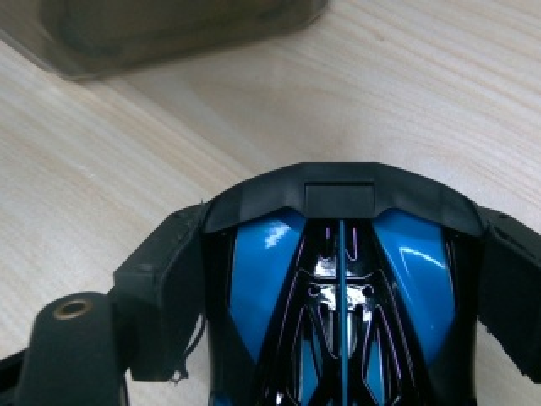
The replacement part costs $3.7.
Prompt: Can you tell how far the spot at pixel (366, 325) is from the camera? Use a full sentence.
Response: Relative to the camera, the spot at pixel (366, 325) sits at a depth of 7.2 cm.

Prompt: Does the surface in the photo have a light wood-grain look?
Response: Yes, it does.

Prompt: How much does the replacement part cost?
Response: The replacement part costs $3.7.

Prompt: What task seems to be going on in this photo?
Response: The gripper seems to be picking up or placing an object on the table.

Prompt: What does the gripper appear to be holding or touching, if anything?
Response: It appears to have a glossy blue and black object between its dark jaws.

